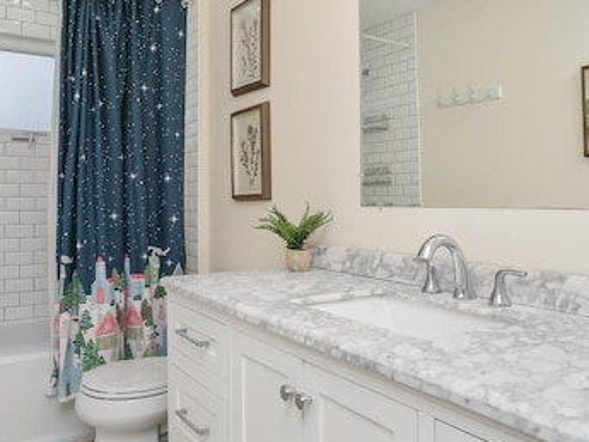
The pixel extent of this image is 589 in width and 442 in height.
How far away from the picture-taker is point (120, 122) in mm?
2599

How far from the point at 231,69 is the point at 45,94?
143 centimetres

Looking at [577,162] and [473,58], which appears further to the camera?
[473,58]

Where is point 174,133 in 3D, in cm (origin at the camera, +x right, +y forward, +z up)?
(-62, 275, 45)

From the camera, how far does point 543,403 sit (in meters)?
0.70

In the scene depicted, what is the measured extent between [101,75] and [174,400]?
1592mm

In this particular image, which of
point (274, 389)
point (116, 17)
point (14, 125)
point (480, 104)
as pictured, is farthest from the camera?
point (14, 125)

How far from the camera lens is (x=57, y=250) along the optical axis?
2423mm

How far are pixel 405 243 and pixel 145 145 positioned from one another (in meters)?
1.55

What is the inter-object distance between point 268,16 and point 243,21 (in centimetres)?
23

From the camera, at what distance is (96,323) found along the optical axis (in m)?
2.47

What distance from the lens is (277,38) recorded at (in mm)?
2232

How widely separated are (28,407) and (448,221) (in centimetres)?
208

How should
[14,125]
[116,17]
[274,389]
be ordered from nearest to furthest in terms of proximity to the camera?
[274,389]
[116,17]
[14,125]

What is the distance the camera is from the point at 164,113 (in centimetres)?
272

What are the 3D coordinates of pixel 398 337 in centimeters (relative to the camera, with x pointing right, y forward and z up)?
(20, 102, -22)

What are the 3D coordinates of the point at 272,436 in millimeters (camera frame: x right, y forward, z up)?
(-50, 1215, -478)

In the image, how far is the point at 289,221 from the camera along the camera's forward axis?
7.11 ft

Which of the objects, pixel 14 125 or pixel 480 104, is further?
pixel 14 125

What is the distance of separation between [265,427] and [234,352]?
8.2 inches

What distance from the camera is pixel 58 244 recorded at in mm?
2420

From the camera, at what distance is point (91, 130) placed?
8.19 ft

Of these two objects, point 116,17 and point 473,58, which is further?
point 116,17
